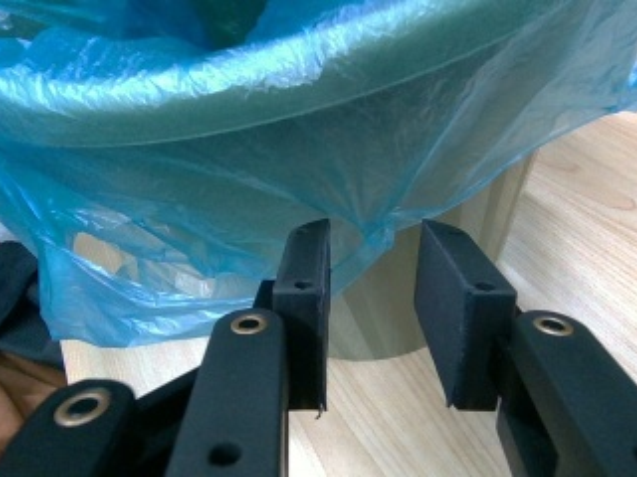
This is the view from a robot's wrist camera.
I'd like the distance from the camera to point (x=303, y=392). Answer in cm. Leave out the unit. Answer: 7.8
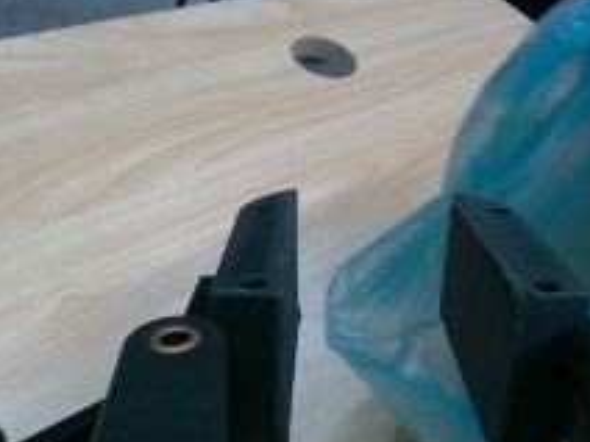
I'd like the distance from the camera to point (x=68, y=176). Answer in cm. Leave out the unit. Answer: 31.8
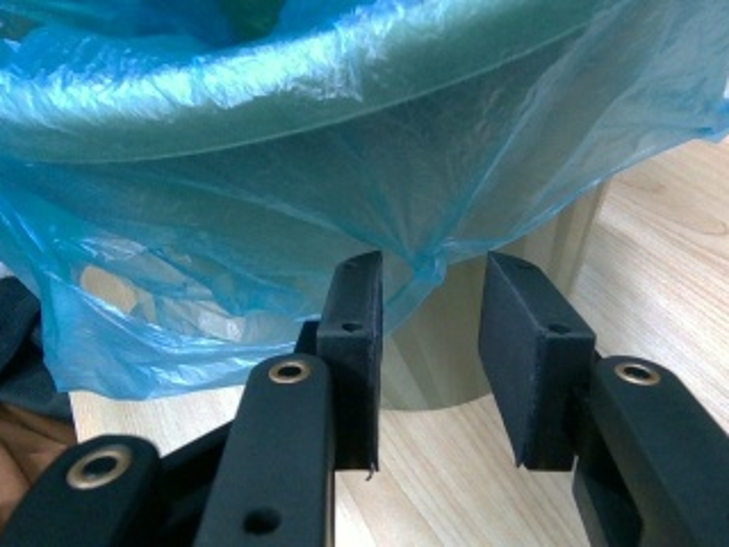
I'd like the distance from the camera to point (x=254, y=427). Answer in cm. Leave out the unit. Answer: 5.9
